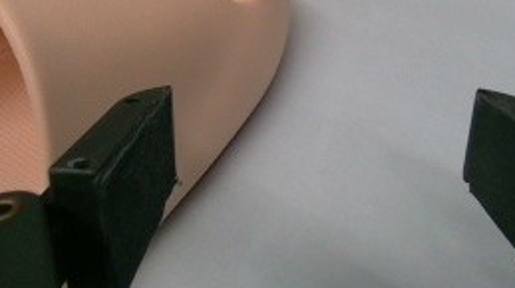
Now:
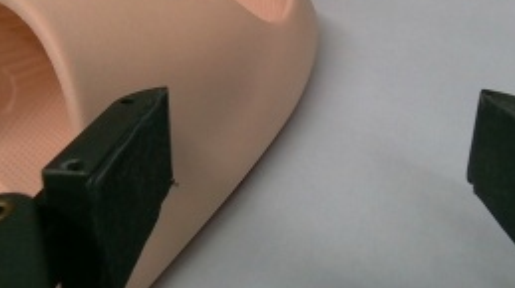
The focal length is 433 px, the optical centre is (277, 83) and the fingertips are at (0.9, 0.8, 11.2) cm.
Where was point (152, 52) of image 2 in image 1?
[116, 32]
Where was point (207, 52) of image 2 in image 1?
[174, 32]
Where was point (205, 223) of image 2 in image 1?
[180, 204]
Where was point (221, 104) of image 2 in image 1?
[190, 84]
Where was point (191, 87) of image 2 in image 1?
[158, 67]
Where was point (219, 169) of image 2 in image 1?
[191, 150]
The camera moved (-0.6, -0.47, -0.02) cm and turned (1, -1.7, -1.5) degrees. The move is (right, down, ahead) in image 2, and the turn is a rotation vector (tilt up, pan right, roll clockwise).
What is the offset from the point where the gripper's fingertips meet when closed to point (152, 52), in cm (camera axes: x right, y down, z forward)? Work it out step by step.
In image 1: (116, 32)
Lens distortion: small
With the camera's turn undone = (116, 32) rotated by (-1, 1.7, 1.5) degrees = (132, 36)
Shift in x = 132 − 152 = -20 px
Pixels from centre = 132 − 277 = -145 px
Depth = (focal length × move right − pixels from centre × move ahead) ÷ shift = (433 × (-0.6) − (-145) × (-0.02)) ÷ (-20) = (-259.8 − 2.9) ÷ (-20) = -262.7 ÷ (-20) = 13.1 cm
Right of the camera = (x − centre x) × depth ÷ focal length = (152 − 277) × 13.1 ÷ 433 = -3.8 cm
Down from the camera = (y − centre y) × depth ÷ focal length = (52 − 83) × 13.1 ÷ 433 = -0.9 cm
From the fingertips = (right, down, depth) − fingertips = (-3.8, -0.9, 13.1) − (0.9, 0.8, 11.2) = (-4.7, -1.7, 1.9) cm
Would closing now pinch that exact spot? no
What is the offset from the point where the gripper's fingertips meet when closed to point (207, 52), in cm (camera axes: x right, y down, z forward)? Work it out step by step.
In image 1: (174, 32)
Lens distortion: small
With the camera's turn undone = (174, 32) rotated by (-1, 1.7, 1.5) degrees = (189, 37)
Shift in x = 189 − 207 = -18 px
Pixels from centre = 189 − 277 = -88 px
Depth = (focal length × move right − pixels from centre × move ahead) ÷ shift = (433 × (-0.6) − (-88) × (-0.02)) ÷ (-18) = (-259.8 − 1.76) ÷ (-18) = -261.56 ÷ (-18) = 14.5 cm
Right of the camera = (x − centre x) × depth ÷ focal length = (207 − 277) × 14.5 ÷ 433 = -2.3 cm
Down from the camera = (y − centre y) × depth ÷ focal length = (52 − 83) × 14.5 ÷ 433 = -1.0 cm
From the fingertips = (right, down, depth) − fingertips = (-2.3, -1.0, 14.5) − (0.9, 0.8, 11.2) = (-3.2, -1.8, 3.3) cm
Would closing now pinch that exact spot? no
